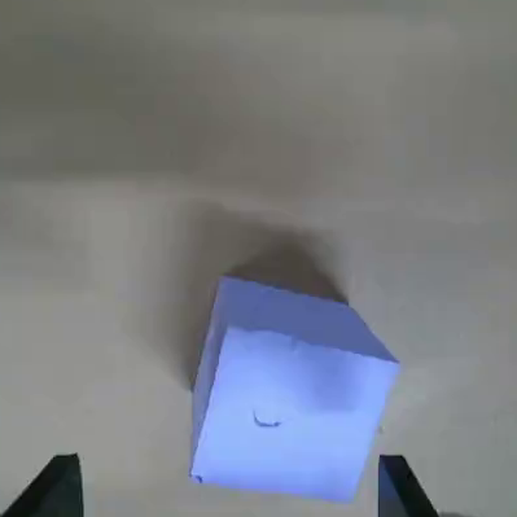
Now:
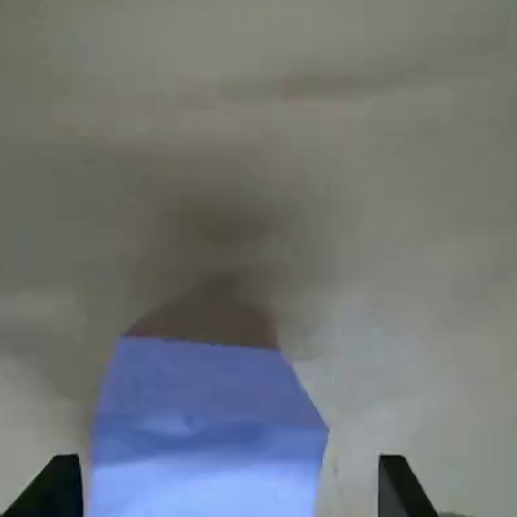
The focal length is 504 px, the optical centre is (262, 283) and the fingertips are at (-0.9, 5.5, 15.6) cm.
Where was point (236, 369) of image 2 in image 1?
[316, 315]
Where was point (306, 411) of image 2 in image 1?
[378, 349]
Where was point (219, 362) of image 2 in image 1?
[301, 308]
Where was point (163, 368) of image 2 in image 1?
[262, 302]
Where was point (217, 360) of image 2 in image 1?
[298, 307]
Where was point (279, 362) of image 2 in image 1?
[350, 311]
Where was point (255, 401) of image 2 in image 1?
[339, 338]
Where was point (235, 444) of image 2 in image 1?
[321, 365]
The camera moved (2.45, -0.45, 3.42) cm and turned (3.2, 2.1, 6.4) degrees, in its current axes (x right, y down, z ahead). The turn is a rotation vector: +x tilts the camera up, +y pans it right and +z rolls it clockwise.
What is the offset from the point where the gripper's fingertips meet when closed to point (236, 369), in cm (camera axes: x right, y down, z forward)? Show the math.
In image 1: (316, 315)
Lens distortion: small
With the camera's turn undone = (316, 315) rotated by (-3.2, -2.1, -6.4) degrees = (302, 338)
Shift in x = 302 - 236 = 66 px
Pixels from centre = 302 - 262 = 40 px
Depth = (focal length × move right - pixels from centre × move ahead) / shift = (504 × 2.45 - 40 × 3.42) / 66 = (1234.8 - 136.8) / 66 = 1098 / 66 = 16.6 cm
Right of the camera = (x - centre x) × depth / focal length = (236 - 262) × 16.6 / 504 = -0.9 cm
Down from the camera = (y - centre y) × depth / focal length = (369 - 283) × 16.6 / 504 = 2.8 cm
From the fingertips = (right, down, depth) - fingertips = (-0.9, 2.8, 16.6) - (-0.9, 5.5, 15.6) = (0.0, -2.7, 1.0) cm
Between the fingers? no
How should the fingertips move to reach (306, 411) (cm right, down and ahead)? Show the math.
In image 1: (378, 349)
Lens distortion: small
With the camera's turn undone = (378, 349) rotated by (-3.2, -2.1, -6.4) degrees = (368, 365)
Shift in x = 368 - 306 = 62 px
Pixels from centre = 368 - 262 = 106 px
Depth = (focal length × move right - pixels from centre × move ahead) / shift = (504 × 2.45 - 106 × 3.42) / 62 = (1234.8 - 362.52) / 62 = 872.28 / 62 = 14.1 cm
Right of the camera = (x - centre x) × depth / focal length = (306 - 262) × 14.1 / 504 = 1.2 cm
Down from the camera = (y - centre y) × depth / focal length = (411 - 283) × 14.1 / 504 = 3.6 cm
From the fingertips = (right, down, depth) - fingertips = (1.2, 3.6, 14.1) - (-0.9, 5.5, 15.6) = (2.1, -1.9, -1.5) cm
Between the fingers? no
